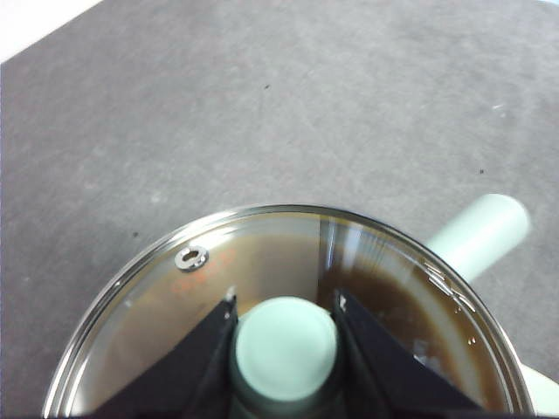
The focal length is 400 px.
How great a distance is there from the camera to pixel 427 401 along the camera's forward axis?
69 mm

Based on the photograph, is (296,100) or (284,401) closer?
(284,401)

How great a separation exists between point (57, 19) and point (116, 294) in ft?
1.634

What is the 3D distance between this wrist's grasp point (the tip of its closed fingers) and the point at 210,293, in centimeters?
4.4

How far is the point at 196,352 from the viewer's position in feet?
0.285

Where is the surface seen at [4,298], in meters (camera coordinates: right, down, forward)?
(-0.213, 0.068, 0.300)

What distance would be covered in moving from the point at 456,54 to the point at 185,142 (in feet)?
1.143

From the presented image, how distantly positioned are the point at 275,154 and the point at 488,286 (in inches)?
8.67

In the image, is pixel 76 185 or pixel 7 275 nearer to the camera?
pixel 7 275

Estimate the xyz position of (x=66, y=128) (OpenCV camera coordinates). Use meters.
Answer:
(-0.222, -0.082, 0.403)

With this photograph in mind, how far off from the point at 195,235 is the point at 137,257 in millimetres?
24

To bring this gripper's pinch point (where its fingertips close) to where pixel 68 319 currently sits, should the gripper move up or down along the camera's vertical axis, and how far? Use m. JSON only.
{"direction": "down", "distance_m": 0.051}

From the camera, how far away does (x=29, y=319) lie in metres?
0.292

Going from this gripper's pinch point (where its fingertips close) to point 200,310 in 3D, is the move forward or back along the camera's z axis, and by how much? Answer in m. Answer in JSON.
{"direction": "forward", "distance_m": 0.027}

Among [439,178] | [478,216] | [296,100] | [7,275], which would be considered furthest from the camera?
[296,100]

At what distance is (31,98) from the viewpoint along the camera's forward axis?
0.428m

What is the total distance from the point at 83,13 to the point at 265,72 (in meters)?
0.267

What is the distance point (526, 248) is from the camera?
338 mm

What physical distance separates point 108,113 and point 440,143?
0.345 meters

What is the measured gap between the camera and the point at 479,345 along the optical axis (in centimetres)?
14.1

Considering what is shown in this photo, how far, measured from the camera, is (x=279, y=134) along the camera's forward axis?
0.408m

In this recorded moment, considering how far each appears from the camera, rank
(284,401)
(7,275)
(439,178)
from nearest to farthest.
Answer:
1. (284,401)
2. (7,275)
3. (439,178)

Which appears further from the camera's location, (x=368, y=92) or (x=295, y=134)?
(x=368, y=92)

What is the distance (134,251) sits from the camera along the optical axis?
1.067 feet

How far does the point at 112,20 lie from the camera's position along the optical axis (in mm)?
516

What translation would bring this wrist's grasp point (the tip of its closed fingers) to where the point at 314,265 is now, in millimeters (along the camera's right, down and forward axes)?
(11, -6, 41)

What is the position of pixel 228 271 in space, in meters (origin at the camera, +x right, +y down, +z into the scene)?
(-0.024, 0.025, 0.162)
